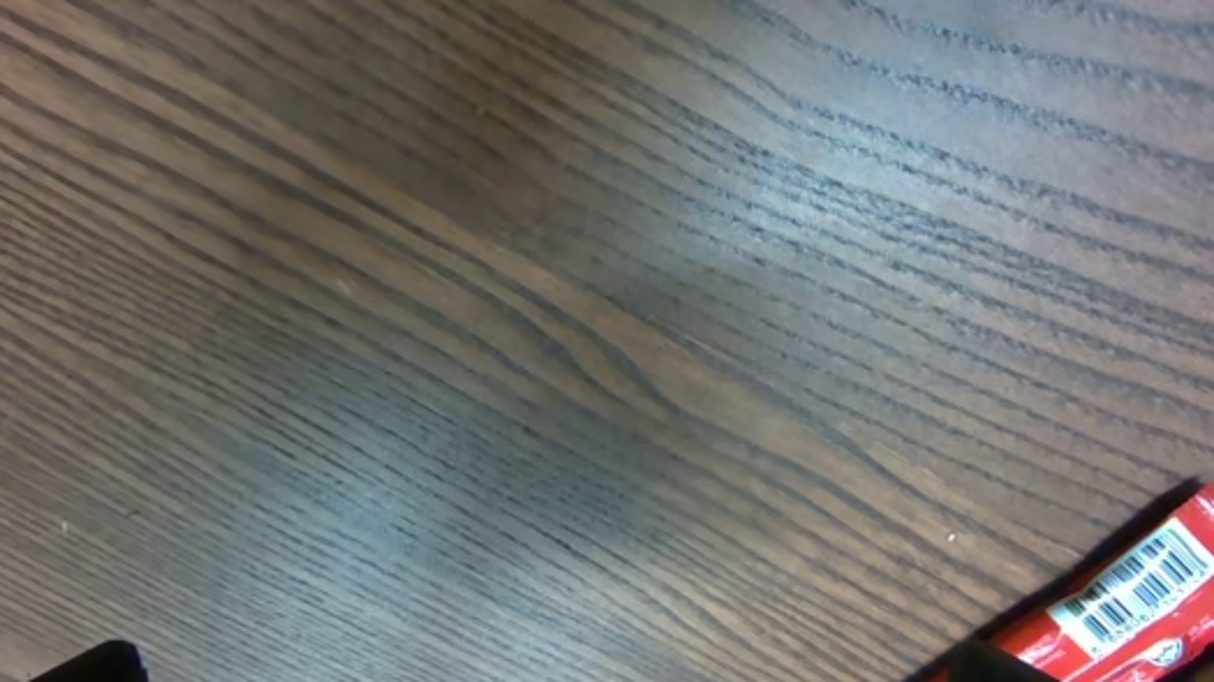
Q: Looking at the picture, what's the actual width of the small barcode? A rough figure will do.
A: 15 millimetres
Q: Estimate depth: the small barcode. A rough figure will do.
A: 165 millimetres
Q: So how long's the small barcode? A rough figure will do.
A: 33 millimetres
